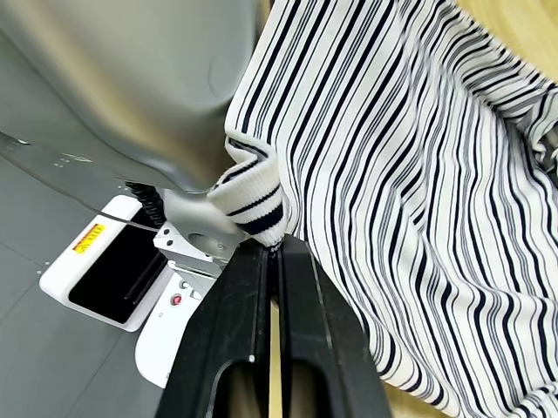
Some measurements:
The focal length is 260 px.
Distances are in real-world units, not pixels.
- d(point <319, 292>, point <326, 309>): 5 mm.
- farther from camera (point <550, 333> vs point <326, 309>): Point <550, 333>.
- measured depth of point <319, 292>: 65 mm.
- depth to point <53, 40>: 93 mm.
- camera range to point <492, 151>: 219 mm.
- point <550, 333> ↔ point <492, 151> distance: 142 mm.
